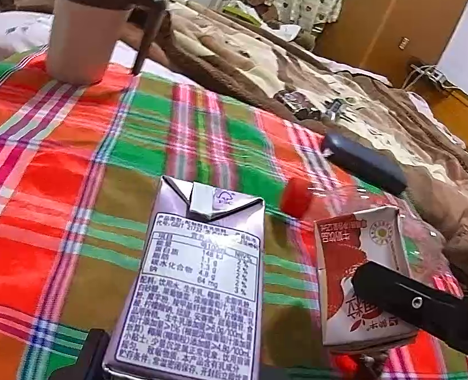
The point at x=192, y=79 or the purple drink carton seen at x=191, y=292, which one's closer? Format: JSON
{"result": "purple drink carton seen at x=191, y=292"}
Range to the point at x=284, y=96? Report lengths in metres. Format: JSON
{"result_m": 0.840}
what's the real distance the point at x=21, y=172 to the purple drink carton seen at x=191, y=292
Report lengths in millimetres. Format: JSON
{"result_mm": 171}
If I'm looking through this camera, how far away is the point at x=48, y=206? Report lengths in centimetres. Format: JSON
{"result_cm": 18.6}
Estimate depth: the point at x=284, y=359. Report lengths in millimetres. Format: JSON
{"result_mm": 175}
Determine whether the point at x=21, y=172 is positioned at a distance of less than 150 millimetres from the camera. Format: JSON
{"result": false}
